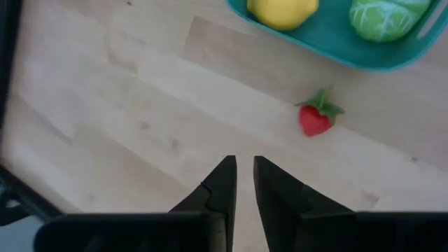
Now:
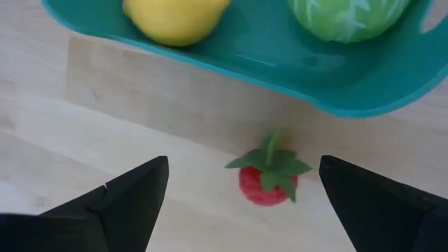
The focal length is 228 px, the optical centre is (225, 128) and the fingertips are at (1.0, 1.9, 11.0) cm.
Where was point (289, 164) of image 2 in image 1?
[331, 108]
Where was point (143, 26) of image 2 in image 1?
[262, 15]
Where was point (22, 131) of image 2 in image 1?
[143, 75]
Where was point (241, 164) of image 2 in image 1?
[303, 105]
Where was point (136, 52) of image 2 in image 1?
[241, 33]
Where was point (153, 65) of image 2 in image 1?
[251, 42]
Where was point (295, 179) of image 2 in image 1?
[335, 117]
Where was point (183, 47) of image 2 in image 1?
[281, 31]
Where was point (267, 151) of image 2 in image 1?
[320, 99]
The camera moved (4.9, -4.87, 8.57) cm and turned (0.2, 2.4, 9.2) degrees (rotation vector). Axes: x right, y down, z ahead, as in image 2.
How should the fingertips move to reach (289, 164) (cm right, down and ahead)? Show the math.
In image 1: (331, 108)
Lens distortion: small
Without the rotation = (331, 108) rotated by (-0.2, -2.4, -9.2) degrees = (315, 94)
Disparity in y = 94 − 164 = -70 px
Pixels from centre = 94 − 128 = -34 px
Depth = (focal length × move down − pixels from centre × move ahead) ÷ disparity = (228 × (-4.87) − (-34) × 8.57) ÷ (-70) = (-1110.36 − (-291.38)) ÷ (-70) = -818.98 ÷ (-70) = 11.7 cm
Right of the camera = (x − centre x) × depth ÷ focal length = (289 − 225) × 11.7 ÷ 228 = 3.3 cm
Down from the camera = (y − centre y) × depth ÷ focal length = (164 − 128) × 11.7 ÷ 228 = 1.8 cm
From the fingertips = (right, down, depth) − fingertips = (3.3, 1.8, 11.7) − (1.0, 1.9, 11.0) = (2.3, -0.1, 0.7) cm
If I closed now, would that point be between the fingertips? maybe
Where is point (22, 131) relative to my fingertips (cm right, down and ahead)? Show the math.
In image 1: (143, 75)
Lens distortion: small
Without the rotation = (143, 75) rotated by (-0.2, -2.4, -9.2) degrees = (125, 90)
Disparity in x = 125 − 22 = 103 px
Pixels from centre = 125 − 225 = -100 px
Depth = (focal length × move right − pixels from centre × move ahead) ÷ disparity = (228 × 4.9 − (-100) × 8.57) ÷ 103 = (1117.2 − (-857)) ÷ 103 = 1974.2 ÷ 103 = 19.2 cm
Right of the camera ≈ -17.4 cm
Down from the camera ≈ 0.3 cm
From the fingertips = (right, down, depth) − fingertips = (-17.4, 0.3, 19.2) − (1.0, 1.9, 11.0) = (-18.4, -1.6, 8.2) cm
If I closed now, would that point be between the fingertips? no
